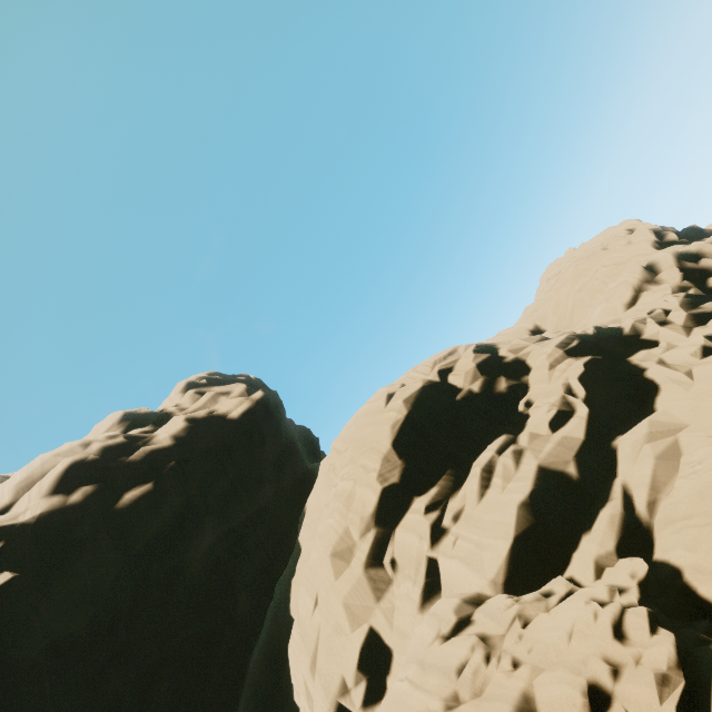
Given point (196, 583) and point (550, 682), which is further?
point (196, 583)

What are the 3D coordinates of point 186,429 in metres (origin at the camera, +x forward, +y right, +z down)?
(28.52, -13.59, 5.93)

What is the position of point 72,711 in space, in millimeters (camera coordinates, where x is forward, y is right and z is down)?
(15469, -12302, 15445)

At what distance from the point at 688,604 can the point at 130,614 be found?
77.8 ft

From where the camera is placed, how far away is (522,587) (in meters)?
9.83

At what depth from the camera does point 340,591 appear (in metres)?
12.1

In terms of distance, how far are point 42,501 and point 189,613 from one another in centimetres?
1145

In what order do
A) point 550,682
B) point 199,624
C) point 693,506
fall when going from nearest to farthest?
point 550,682, point 693,506, point 199,624

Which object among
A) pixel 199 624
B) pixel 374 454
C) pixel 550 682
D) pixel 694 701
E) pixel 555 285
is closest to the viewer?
pixel 694 701

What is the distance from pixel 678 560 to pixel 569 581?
2.43 meters

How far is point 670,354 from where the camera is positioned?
52.6 ft

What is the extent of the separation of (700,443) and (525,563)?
6.67m

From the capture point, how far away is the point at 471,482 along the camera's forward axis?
12.5m

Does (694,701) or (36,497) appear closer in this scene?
(694,701)

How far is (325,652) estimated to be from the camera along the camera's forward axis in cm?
1163

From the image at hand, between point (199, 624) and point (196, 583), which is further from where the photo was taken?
point (196, 583)

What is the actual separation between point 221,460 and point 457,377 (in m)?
18.9

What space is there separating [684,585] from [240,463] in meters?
26.0

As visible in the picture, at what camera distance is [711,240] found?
23.4 meters

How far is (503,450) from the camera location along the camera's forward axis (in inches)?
533

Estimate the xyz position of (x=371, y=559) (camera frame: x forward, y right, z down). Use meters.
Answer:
(12.20, 0.51, 6.96)

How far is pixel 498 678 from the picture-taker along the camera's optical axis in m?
7.01

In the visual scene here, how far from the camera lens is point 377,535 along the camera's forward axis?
496 inches
